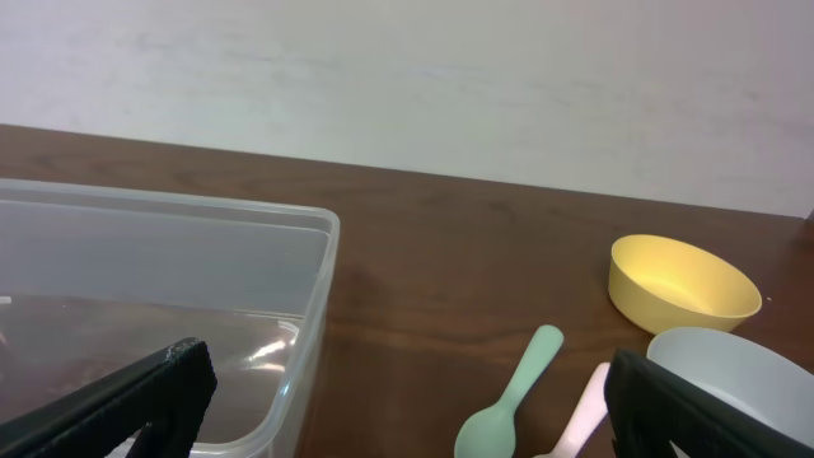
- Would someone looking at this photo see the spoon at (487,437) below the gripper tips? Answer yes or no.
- yes
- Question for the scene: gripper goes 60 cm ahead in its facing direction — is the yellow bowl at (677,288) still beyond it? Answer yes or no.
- no
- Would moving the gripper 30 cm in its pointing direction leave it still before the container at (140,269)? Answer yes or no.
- no
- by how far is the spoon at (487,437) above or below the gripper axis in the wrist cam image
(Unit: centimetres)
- 15.6 cm down
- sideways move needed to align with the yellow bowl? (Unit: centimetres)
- 27.5 cm right
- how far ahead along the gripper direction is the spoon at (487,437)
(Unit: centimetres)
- 10.9 cm
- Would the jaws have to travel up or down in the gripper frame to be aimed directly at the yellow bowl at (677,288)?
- down
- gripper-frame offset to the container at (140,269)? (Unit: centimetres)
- 20.6 cm left; 9.1 cm down; 20.4 cm forward
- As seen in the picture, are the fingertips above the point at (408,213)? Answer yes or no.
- no
